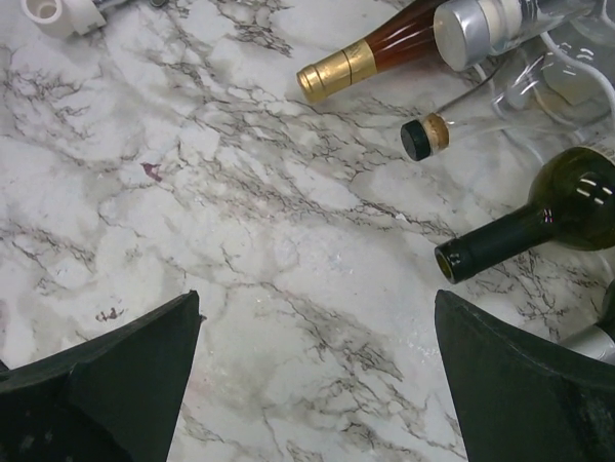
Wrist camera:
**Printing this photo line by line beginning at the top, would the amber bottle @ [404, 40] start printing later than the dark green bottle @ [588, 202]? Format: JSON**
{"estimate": "no"}

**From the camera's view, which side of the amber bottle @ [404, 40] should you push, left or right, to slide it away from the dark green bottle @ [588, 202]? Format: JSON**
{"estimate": "right"}

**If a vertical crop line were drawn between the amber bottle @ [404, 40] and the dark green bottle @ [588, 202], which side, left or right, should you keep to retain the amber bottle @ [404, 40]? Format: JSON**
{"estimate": "left"}

